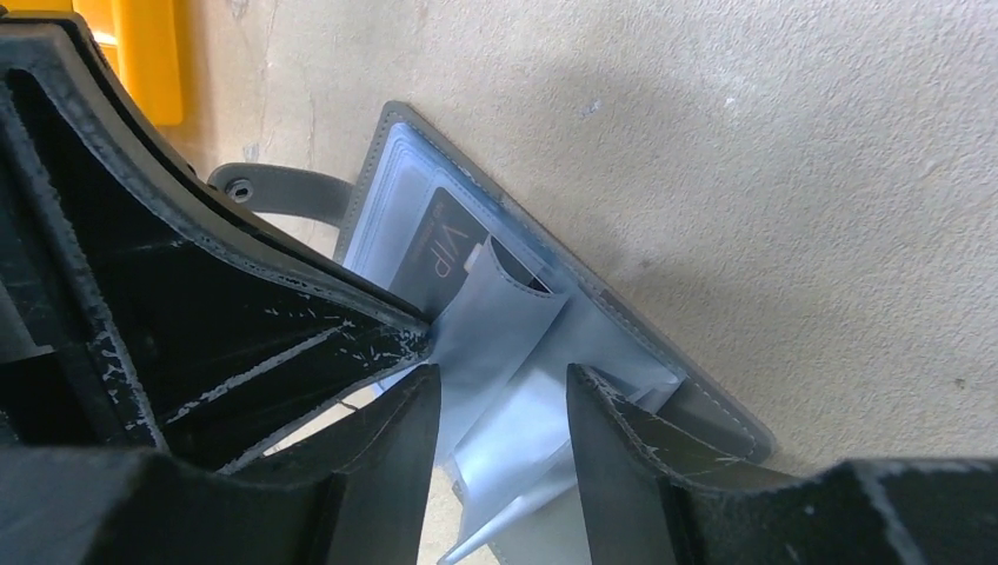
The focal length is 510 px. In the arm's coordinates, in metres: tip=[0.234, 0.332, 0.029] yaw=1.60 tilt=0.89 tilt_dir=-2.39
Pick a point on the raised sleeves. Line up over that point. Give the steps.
Raised sleeves: at (506, 318)
Going straight down, the gripper lands at: (527, 368)
Error right in the image ≈ -0.002 m
Error up in the image ≈ 0.017 m
Image right, in the arm's axes = (cos(yaw), sin(yaw)) = (cos(1.60), sin(1.60)) = (-0.029, 1.000)
Image up, in the arm's axes = (-sin(yaw), cos(yaw)) = (-1.000, -0.029)
Move = error right * image right + error up * image up = -0.002 * (-0.029, 1.000) + 0.017 * (-1.000, -0.029) = (-0.017, -0.002) m
Target = tip + move = (0.234, 0.332) + (-0.017, -0.002) = (0.217, 0.330) m
Length of the move = sqrt((-0.017)^2 + (-0.002)^2) = 0.017 m
Lined up before the move (within 0.02 m)? 0.017 < 0.02, so yes
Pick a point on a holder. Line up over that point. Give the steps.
Holder: at (706, 406)
Going straight down, the gripper lands at: (527, 368)
Error right in the image ≈ 0.053 m
Error up in the image ≈ 0.000 m
Image right, in the arm's axes = (cos(yaw), sin(yaw)) = (cos(1.60), sin(1.60)) = (-0.029, 1.000)
Image up, in the arm's axes = (-sin(yaw), cos(yaw)) = (-1.000, -0.029)
Move = error right * image right + error up * image up = 0.053 * (-0.029, 1.000) + 0.000 * (-1.000, -0.029) = (-0.002, 0.053) m
Target = tip + move = (0.234, 0.332) + (-0.002, 0.053) = (0.232, 0.385) m
Length of the move = sqrt((-0.002)^2 + 0.053^2) = 0.053 m
Lined up before the move (within 0.02 m)? 0.053 >= 0.02, so no
